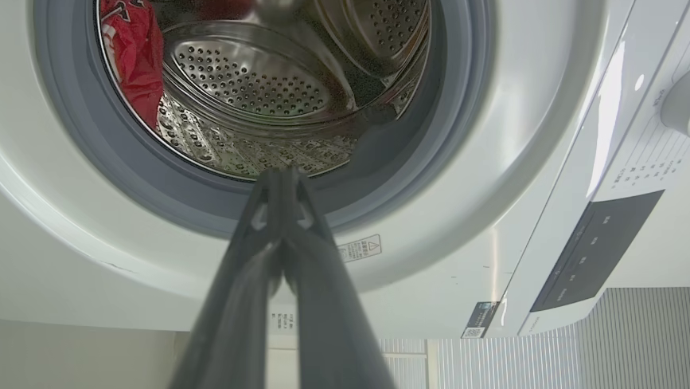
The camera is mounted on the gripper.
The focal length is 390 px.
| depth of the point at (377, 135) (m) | 0.41 |
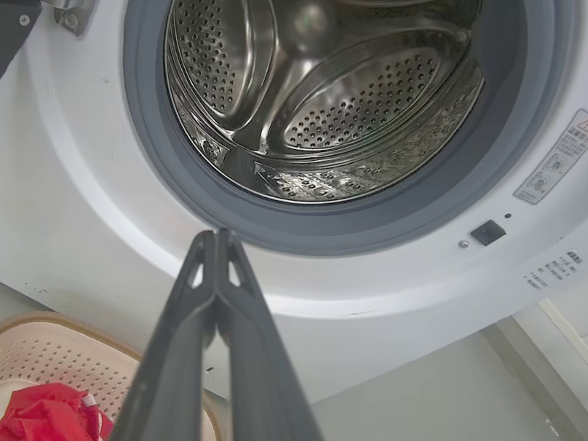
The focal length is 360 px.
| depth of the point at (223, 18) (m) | 0.61 |
